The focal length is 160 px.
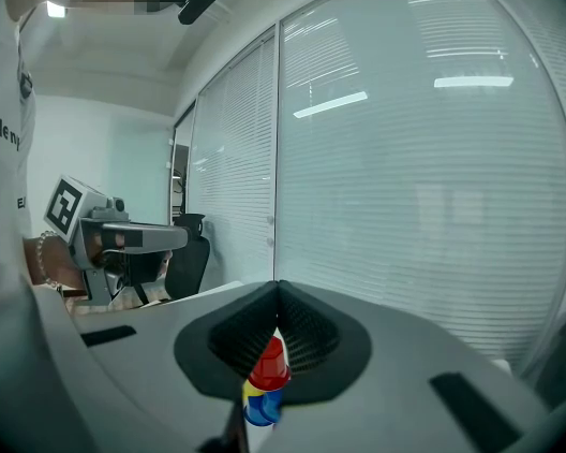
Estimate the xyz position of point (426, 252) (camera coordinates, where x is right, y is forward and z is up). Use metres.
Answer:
(0.388, 0.365, -0.083)

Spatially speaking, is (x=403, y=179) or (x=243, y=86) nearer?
(x=403, y=179)

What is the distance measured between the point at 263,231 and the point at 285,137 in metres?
0.424

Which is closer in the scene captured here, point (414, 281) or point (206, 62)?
point (414, 281)

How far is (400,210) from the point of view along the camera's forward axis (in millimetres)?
400

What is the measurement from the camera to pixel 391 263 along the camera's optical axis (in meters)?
0.431

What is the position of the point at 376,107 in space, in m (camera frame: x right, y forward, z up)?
(0.299, 0.387, 0.359)

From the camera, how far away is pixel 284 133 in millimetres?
619

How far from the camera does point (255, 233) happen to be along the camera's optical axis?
77.8 centimetres

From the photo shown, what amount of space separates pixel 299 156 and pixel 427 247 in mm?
519

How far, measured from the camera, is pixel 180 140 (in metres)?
1.867

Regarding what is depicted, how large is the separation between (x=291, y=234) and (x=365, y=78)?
635 millimetres

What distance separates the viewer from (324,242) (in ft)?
1.853

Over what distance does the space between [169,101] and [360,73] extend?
103.10 inches

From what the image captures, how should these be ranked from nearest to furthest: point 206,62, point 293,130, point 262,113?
point 293,130 → point 262,113 → point 206,62

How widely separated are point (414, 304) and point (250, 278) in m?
0.708

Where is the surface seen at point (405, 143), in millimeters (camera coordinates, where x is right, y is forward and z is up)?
(350, 359, 223)

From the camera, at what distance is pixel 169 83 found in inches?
61.26

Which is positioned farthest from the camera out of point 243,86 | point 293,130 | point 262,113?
point 243,86

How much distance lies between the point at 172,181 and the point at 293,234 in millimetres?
2086

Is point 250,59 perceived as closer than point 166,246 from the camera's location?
No

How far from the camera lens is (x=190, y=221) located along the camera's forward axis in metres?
1.023

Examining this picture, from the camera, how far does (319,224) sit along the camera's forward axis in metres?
0.569
